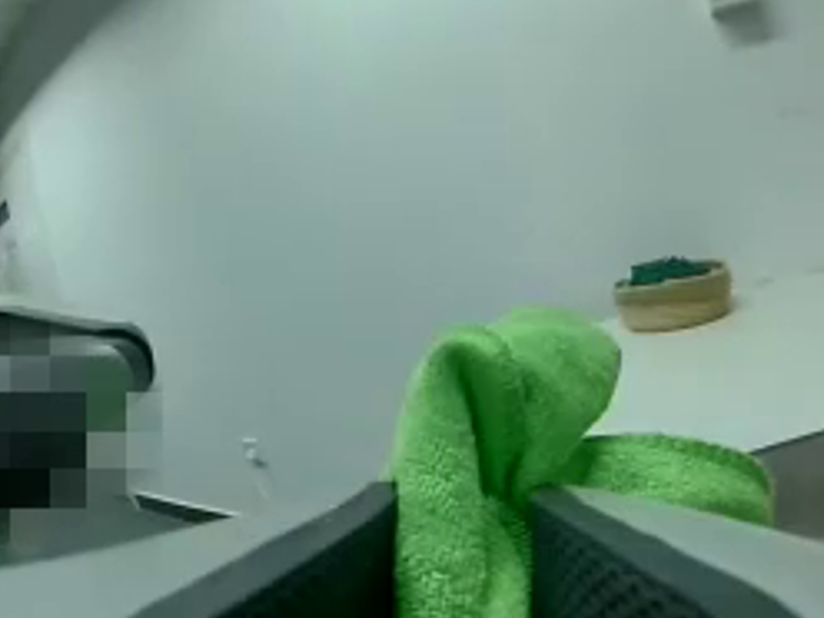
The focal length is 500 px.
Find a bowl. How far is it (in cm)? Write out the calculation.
Location: (676, 290)
Edge pixels: (618, 313), (729, 290)
Apparent size = √((729 - 618)² + (313 - 290)²) = 113 px
Real size ≈ 20.6 cm
Distance from the camera = focal length · real size / apparent size = 500 · 20.6 / 113 = 91.2 cm
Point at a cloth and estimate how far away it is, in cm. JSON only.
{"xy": [510, 400], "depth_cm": 10.8}
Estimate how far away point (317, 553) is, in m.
0.069
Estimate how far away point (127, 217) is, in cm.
181.5
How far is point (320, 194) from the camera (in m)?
1.364
